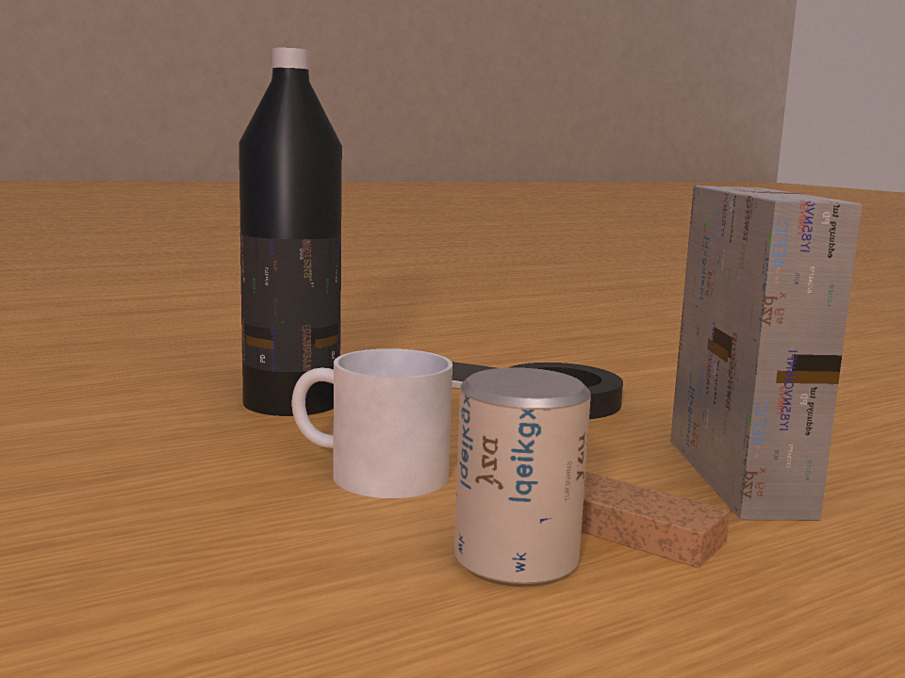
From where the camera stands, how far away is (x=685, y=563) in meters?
0.551

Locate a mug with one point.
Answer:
[385,421]

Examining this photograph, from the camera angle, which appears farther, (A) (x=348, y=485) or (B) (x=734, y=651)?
(A) (x=348, y=485)

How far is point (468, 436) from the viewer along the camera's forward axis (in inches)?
20.18

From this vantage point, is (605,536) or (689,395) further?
(689,395)

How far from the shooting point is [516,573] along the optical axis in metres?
0.512

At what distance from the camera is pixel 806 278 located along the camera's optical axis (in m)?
0.585

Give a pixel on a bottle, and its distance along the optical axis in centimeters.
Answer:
(289, 242), 77.4 centimeters

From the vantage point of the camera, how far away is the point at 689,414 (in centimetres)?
72.7

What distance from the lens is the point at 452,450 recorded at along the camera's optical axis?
735mm

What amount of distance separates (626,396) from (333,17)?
3.666 metres

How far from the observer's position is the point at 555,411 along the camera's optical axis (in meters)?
0.494

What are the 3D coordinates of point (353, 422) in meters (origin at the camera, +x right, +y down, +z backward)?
(-0.067, 0.057, -0.632)

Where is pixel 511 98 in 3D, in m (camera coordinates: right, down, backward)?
(0.303, -1.239, -4.753)

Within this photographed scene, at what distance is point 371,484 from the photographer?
2.083 ft

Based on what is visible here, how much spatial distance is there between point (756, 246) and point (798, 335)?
63mm

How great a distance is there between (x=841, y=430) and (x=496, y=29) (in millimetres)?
4139

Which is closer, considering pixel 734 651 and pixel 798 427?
pixel 734 651

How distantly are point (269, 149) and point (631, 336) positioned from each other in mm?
587
